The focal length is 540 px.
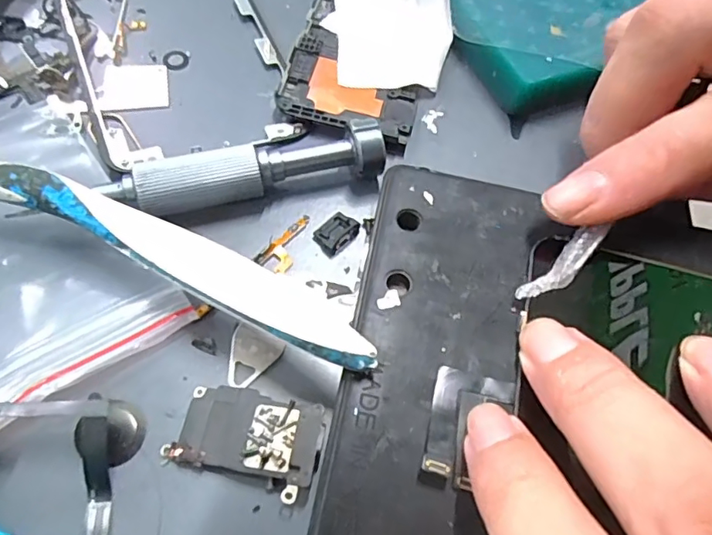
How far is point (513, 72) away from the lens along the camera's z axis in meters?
0.184

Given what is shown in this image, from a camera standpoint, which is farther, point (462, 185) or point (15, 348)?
point (462, 185)

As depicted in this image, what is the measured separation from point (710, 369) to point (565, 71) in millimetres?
107

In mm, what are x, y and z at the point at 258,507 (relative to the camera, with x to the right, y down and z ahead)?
(-23, 57, 128)

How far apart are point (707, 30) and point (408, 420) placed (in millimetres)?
119

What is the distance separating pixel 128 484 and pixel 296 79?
13.6cm

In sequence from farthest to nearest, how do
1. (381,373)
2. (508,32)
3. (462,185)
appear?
(508,32) → (462,185) → (381,373)

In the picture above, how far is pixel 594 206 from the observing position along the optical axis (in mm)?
138

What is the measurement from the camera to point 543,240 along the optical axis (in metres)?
0.150

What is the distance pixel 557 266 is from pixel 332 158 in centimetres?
7.3

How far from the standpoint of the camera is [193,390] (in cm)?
14.0

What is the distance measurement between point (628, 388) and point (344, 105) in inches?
4.99

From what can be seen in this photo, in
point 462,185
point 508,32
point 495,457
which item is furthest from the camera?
point 508,32

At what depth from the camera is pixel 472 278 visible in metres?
0.145

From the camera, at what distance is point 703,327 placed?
143 mm

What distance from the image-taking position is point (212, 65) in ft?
0.636

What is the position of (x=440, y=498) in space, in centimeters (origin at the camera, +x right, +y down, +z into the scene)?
(1.8, 5.0, 11.9)

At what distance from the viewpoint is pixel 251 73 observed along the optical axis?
19.4cm

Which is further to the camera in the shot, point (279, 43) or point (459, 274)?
point (279, 43)

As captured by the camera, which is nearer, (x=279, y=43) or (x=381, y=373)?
(x=381, y=373)

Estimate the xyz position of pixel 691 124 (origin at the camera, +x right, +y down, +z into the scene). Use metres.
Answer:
(0.083, -0.035, 0.134)

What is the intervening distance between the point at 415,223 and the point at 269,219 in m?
0.046

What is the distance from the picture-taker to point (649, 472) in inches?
3.47
